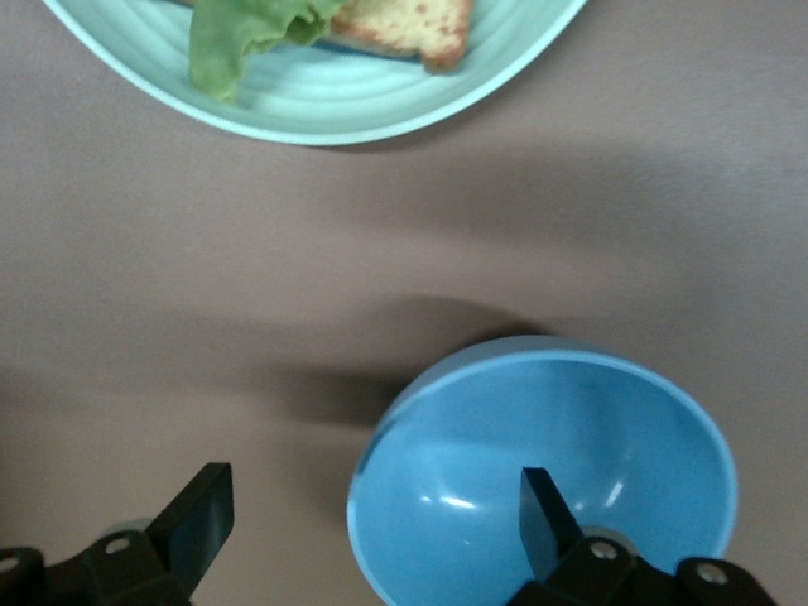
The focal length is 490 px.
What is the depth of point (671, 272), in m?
0.20
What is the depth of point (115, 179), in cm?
19.0
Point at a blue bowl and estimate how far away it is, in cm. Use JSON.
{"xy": [638, 460], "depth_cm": 20.3}
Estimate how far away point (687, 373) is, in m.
0.21
